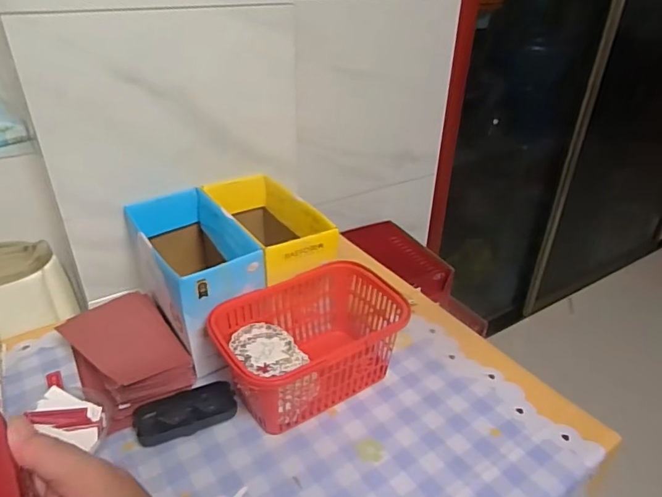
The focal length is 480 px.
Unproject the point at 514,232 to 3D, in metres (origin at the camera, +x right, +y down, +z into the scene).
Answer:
(0.702, -0.063, 1.855)

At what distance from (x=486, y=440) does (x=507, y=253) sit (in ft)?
4.714

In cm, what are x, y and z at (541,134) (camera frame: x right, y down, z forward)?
(74.8, -40.4, 171.4)

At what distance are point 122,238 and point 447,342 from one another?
49.7 cm

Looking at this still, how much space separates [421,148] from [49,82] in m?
0.776

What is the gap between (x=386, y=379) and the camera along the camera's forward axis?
0.635 m

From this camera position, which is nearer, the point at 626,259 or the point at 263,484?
the point at 263,484

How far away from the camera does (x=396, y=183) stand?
45.46 inches

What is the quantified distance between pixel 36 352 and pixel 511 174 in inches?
56.64

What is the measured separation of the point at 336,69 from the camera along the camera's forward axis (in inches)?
42.06

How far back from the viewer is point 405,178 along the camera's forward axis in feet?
3.780

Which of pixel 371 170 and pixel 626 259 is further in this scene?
pixel 626 259

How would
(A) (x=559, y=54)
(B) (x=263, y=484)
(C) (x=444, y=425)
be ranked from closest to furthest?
(B) (x=263, y=484)
(C) (x=444, y=425)
(A) (x=559, y=54)

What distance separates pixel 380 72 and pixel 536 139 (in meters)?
0.909

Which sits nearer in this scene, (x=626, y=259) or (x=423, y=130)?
(x=423, y=130)

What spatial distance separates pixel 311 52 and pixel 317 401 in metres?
0.767

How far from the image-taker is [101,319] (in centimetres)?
66.4

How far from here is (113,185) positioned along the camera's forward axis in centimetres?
68.5

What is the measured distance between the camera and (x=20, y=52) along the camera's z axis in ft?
1.828

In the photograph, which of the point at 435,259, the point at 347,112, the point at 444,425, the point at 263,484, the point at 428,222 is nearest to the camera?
the point at 263,484

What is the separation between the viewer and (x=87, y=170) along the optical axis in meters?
0.657

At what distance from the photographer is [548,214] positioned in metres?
1.807

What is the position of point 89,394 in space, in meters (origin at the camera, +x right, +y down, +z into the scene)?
(-0.297, 0.180, 0.596)
